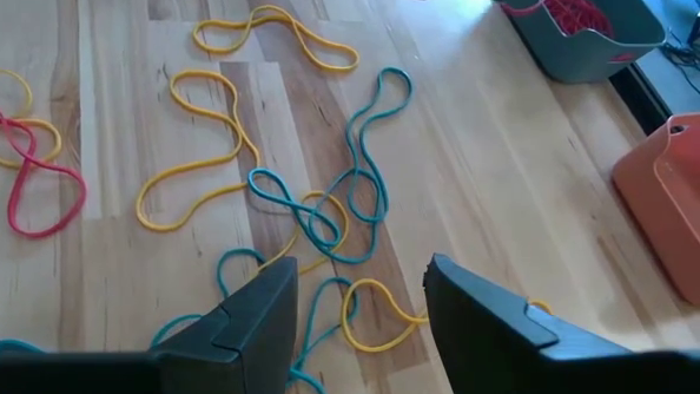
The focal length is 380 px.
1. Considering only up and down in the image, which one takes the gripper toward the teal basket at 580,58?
up
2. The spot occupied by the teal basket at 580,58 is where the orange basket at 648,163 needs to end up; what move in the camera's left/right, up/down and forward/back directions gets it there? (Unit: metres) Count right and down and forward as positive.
(-0.023, -0.102, +0.048)
